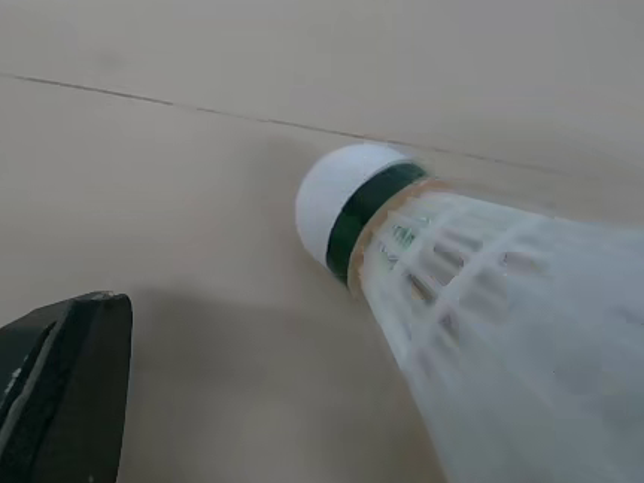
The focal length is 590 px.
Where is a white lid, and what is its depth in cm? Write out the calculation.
Pixel: (346, 169)
Endpoints: (301, 237), (375, 143)
Size in the image = sqrt((375 - 301)^2 + (237 - 143)^2) = 120 px
True size: about 2.2 cm
Distance from the camera = focal length * true size / size in the image = 590 * 2.2 / 120 = 10.8 cm
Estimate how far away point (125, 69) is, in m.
0.137
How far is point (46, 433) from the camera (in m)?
0.063
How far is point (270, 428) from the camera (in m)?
0.095
